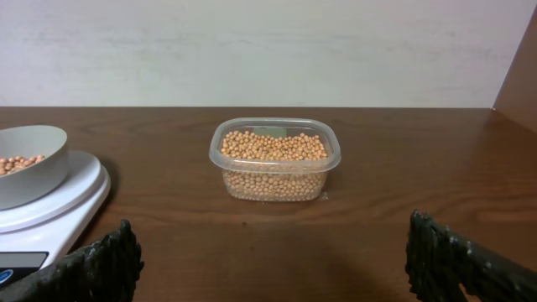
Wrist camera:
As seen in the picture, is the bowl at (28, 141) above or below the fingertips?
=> Above
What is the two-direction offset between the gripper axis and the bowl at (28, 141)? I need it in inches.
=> 11.9 in to the left, 2.4 in down
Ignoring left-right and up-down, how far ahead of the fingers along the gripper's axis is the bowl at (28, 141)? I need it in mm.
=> About 242 mm
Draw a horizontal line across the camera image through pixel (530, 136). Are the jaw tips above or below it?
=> Below
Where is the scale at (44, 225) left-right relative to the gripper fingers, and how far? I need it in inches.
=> 9.3 in to the left
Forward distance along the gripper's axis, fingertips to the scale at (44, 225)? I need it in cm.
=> About 15.3 cm
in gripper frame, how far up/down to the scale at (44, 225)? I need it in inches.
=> 4.7 in down
